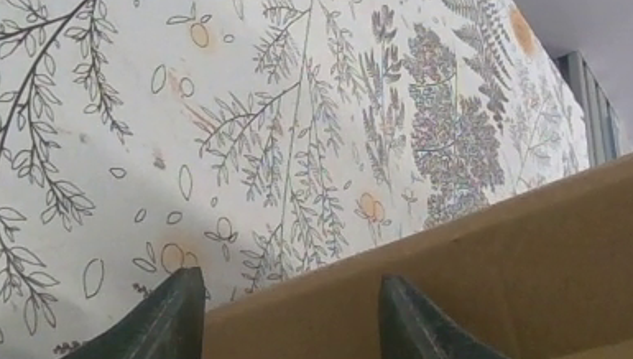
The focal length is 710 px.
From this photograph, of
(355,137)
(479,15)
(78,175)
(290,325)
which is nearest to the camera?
(290,325)

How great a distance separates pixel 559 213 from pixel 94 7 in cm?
13.9

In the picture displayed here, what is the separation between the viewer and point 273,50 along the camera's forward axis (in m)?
0.26

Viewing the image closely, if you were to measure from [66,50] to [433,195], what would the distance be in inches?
7.72

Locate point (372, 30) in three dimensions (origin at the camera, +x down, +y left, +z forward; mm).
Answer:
(-70, -26, 335)

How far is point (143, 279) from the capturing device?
0.18 metres

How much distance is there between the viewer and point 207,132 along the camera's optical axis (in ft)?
0.72

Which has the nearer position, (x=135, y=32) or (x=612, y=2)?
(x=135, y=32)

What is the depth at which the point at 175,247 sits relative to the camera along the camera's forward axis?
195mm

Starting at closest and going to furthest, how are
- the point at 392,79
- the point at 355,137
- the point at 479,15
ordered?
1. the point at 355,137
2. the point at 392,79
3. the point at 479,15

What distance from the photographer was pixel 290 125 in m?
0.26

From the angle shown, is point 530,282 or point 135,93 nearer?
point 530,282

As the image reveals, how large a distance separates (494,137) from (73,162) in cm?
30.1

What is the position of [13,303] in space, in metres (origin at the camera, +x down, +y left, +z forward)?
(0.027, 0.066, 0.153)

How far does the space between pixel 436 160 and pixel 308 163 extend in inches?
4.34

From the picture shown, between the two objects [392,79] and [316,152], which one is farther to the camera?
[392,79]

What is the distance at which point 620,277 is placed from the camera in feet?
0.40

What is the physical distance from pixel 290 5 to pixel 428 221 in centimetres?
11.5

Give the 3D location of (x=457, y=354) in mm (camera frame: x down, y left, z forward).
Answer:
(24, -19, 97)

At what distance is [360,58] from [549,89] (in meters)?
0.29

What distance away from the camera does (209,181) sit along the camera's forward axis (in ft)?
0.70

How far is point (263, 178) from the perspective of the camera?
23.7cm

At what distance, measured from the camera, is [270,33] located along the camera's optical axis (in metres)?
0.27
